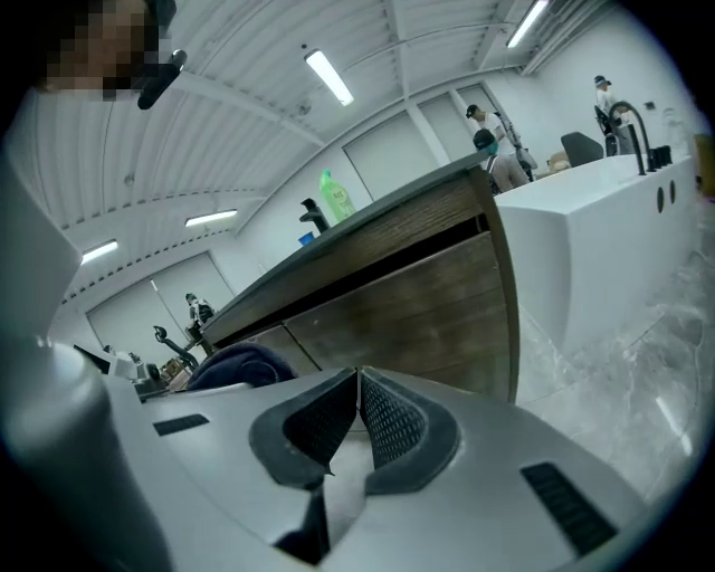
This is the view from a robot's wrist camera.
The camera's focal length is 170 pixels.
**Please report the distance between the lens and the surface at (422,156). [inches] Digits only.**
109.0

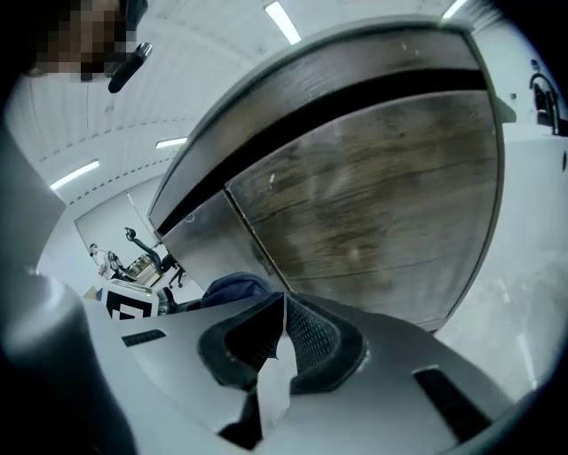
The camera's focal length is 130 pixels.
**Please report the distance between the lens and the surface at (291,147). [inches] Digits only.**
5.1

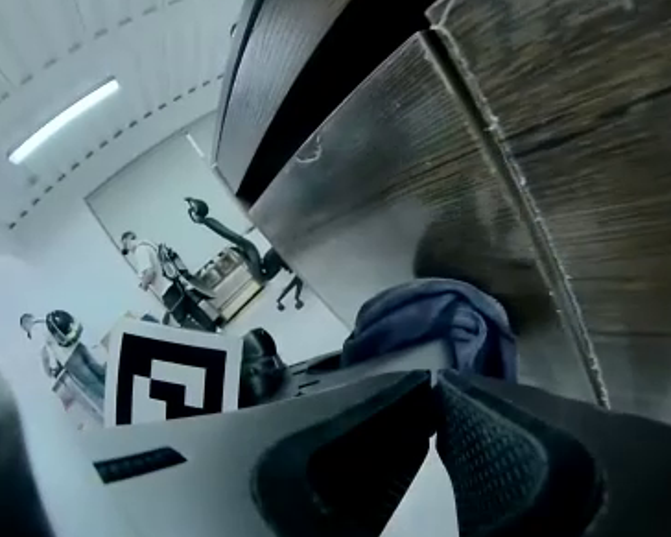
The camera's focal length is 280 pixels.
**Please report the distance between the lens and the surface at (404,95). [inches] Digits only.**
4.5

